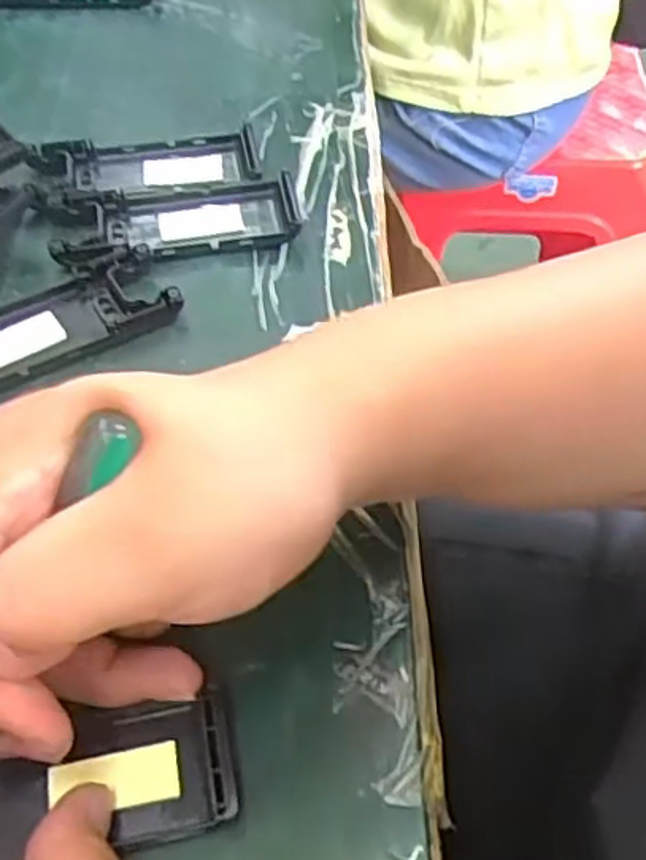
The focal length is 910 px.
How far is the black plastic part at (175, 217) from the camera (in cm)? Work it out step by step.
Opposite edges: (50, 249), (298, 207)
Actual size ≈ 10.6 cm
Size in pixels = √((298 - 50)² + (249 - 207)²) = 252 px
Distance from the camera = focal length · actual size / size in pixels = 910 · 10.6 / 252 = 38.3 cm
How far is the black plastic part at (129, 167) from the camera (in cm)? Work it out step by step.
Opposite edges: (38, 180), (258, 159)
Actual size ≈ 9.9 cm
Size in pixels = √((258 - 38)² + (180 - 159)²) = 221 px
Distance from the camera = focal length · actual size / size in pixels = 910 · 9.9 / 221 = 40.8 cm
